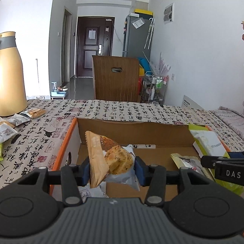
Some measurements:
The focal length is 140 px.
[request] Where along the depth axis is the yellow thermos jug at 7,74, counting from the camera? (in millimetres) Use a full sentence.
[reply] Looking through the camera, the yellow thermos jug at 7,74 is about 339 millimeters away.
[request] Is the biscuit packet at 113,159 farther from the camera than the surface at 62,147? Write 1 for yes and 0 for no.
[reply] 0
[request] Order the surface at 31,219 and the surface at 142,33 by distance to the camera: which is closest? Use a full sentence.
[reply] Of the surface at 31,219 and the surface at 142,33, the shallower in depth is the surface at 31,219.
[request] From this vantage point, how far off is the surface at 151,8? (in millimetres) Use a full sentence.
[reply] The surface at 151,8 lies at roughly 2393 millimeters from the camera.
[request] Camera-to-surface at 132,70 range? (in millimetres) Use a full sentence.
[reply] From where the picture was taken, the surface at 132,70 is about 1108 millimeters away.
[request] how far apart the biscuit packet at 113,159 and the yellow thermos jug at 7,74
(in millimetres) Use a full sentence.
[reply] distance from the biscuit packet at 113,159 to the yellow thermos jug at 7,74 is roughly 476 millimeters
[request] Distance of the surface at 64,52 relative to the surface at 151,8? (in millimetres) Use a full sentence.
[reply] The surface at 64,52 lies at a distance from the surface at 151,8 of about 2448 millimeters.
[request] What distance is the surface at 78,21 from the camera at? (in millimetres) Use a full sentence.
[reply] In this image, the depth of the surface at 78,21 is roughly 3538 millimeters.
